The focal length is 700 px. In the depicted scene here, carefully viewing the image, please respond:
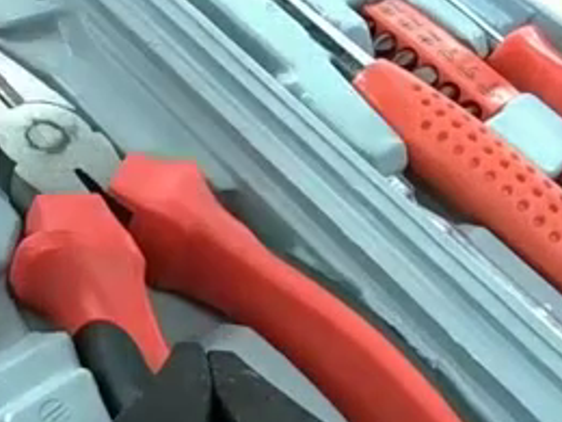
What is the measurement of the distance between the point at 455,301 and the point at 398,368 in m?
0.023

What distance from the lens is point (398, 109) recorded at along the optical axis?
17.6 cm

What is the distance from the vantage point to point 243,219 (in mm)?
157

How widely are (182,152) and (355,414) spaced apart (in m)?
0.069

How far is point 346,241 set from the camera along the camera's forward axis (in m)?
0.150

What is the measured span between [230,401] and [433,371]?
6.7cm

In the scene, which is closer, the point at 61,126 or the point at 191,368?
the point at 191,368

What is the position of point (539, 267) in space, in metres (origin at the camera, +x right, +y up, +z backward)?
(0.055, -0.013, -0.167)

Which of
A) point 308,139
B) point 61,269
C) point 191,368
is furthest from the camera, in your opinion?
point 308,139

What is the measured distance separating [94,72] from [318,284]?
0.075 metres

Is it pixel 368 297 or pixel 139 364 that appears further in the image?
pixel 368 297

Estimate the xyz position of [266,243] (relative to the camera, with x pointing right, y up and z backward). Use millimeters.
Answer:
(-4, -7, -155)

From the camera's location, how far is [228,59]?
0.549ft

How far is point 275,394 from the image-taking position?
0.288ft

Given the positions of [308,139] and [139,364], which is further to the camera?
[308,139]

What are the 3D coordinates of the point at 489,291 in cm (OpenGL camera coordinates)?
(4.0, -1.6, -15.0)

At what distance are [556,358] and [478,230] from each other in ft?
0.110

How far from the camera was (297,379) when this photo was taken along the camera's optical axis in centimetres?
13.2

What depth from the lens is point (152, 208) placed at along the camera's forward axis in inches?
5.39

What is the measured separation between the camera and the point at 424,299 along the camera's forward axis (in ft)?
0.475

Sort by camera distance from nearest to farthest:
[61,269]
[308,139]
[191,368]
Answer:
[191,368] < [61,269] < [308,139]

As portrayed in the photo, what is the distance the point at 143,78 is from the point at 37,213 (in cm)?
5.3

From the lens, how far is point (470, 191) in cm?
17.0
